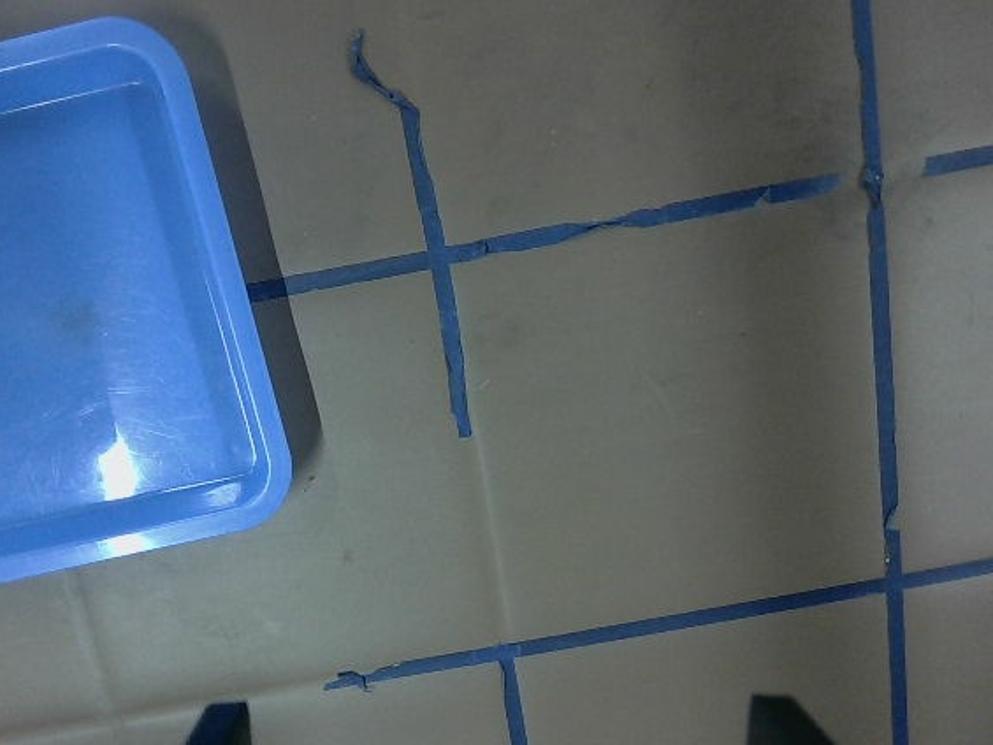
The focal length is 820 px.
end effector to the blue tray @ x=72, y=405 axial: 30.3 centimeters
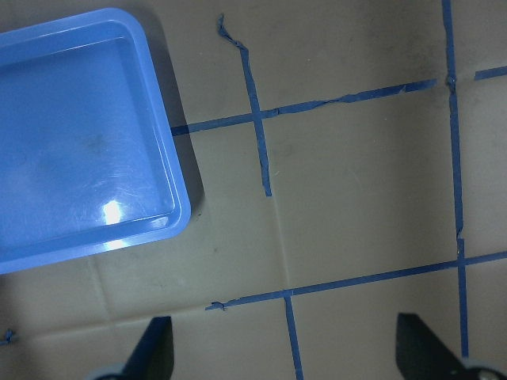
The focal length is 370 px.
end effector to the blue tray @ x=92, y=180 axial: 30.4 centimeters
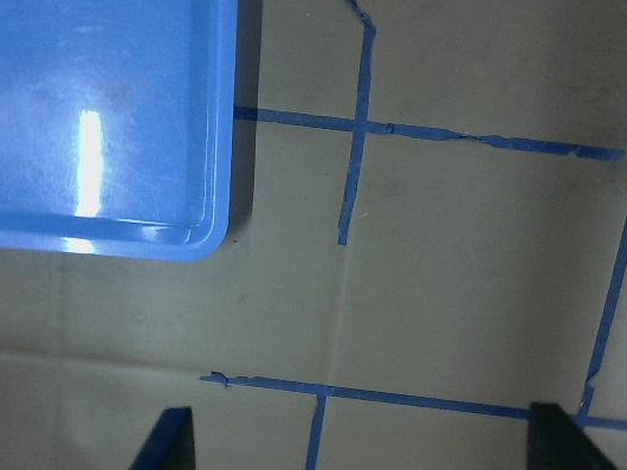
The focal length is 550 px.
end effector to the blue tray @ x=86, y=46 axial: 30.1 centimeters
